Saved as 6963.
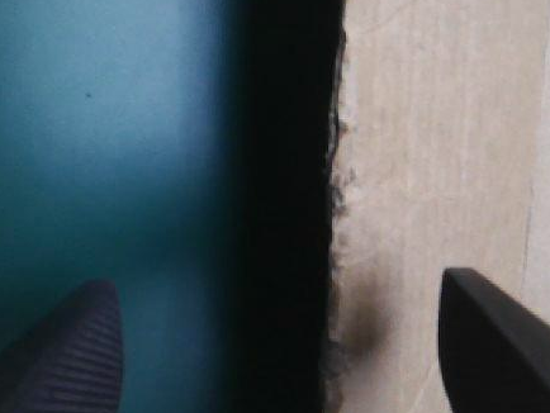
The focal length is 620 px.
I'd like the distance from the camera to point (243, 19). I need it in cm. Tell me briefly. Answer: Looking through the camera, point (243, 19) is about 14.5 cm away.
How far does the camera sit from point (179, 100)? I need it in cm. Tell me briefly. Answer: The camera sees point (179, 100) at a depth of 14.2 cm.
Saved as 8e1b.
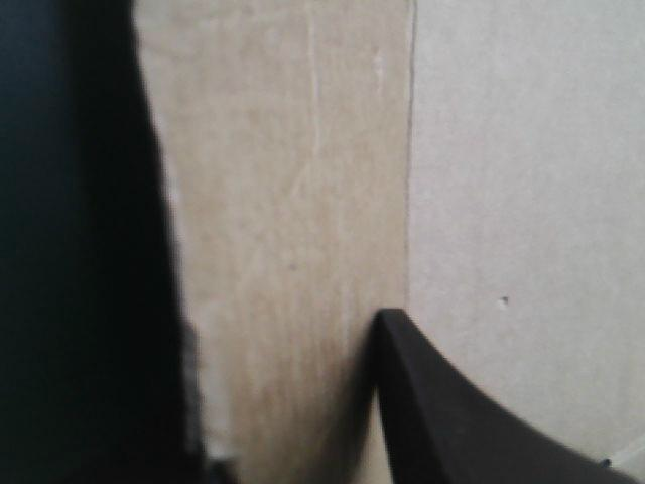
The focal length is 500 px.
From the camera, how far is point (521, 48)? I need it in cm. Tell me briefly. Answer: The camera is separated from point (521, 48) by 15.1 cm.
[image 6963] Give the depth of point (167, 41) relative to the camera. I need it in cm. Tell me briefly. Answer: The depth at point (167, 41) is 13.9 cm.
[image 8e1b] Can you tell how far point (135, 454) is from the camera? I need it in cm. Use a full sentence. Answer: From the look of it, point (135, 454) is 6.6 cm from the camera.
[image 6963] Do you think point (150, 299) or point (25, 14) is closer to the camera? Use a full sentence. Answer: Of point (150, 299) and point (25, 14), the camera is closer to point (25, 14).
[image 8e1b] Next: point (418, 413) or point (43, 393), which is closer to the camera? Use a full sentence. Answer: Point (418, 413) and point (43, 393) differ in depth, and the closer of them is point (418, 413).
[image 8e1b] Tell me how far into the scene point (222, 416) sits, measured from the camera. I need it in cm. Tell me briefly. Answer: The depth of point (222, 416) is 7.6 cm.
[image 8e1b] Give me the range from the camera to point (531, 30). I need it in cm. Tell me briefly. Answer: Point (531, 30) sits 15.2 cm from the camera.
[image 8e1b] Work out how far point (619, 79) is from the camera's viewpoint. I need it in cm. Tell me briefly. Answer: The range from the camera to point (619, 79) is 17.6 cm.
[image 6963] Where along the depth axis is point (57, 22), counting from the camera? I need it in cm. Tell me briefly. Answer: The depth at point (57, 22) is 12.8 cm.
